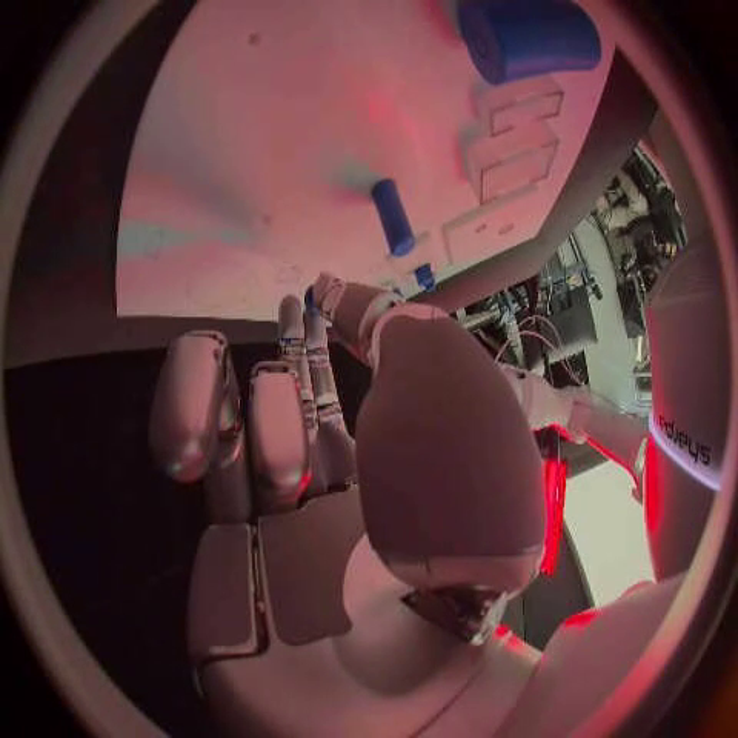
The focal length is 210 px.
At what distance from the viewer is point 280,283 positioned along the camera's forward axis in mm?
187

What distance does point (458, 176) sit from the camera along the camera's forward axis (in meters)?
0.120

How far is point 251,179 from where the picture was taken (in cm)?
7.5

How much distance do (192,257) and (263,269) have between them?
0.061 m

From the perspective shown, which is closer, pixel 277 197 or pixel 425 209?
pixel 277 197

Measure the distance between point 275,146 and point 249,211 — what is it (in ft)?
0.118

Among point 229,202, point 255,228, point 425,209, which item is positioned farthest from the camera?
point 425,209

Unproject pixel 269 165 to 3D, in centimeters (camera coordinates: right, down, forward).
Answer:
(-4.3, -7.6, 7.3)

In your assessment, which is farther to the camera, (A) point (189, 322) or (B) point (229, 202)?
(A) point (189, 322)

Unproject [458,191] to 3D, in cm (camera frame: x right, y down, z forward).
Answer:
(8.0, -11.8, 13.8)

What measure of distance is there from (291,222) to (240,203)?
35 millimetres

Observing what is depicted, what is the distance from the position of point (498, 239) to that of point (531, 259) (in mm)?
259

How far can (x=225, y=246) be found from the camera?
0.345 feet

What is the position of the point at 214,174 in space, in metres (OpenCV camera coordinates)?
(-0.066, -0.069, 0.062)

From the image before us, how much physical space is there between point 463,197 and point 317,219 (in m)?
0.129

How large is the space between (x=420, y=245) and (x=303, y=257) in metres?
0.124

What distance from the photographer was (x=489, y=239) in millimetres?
224

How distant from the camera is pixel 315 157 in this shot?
0.079 metres

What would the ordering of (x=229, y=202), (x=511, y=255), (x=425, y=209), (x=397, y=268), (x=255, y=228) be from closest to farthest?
(x=229, y=202), (x=255, y=228), (x=425, y=209), (x=397, y=268), (x=511, y=255)

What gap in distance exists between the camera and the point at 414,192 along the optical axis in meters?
0.127

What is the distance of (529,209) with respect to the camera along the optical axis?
0.173 m

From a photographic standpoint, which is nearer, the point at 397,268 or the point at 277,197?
the point at 277,197

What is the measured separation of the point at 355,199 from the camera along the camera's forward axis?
0.115 metres
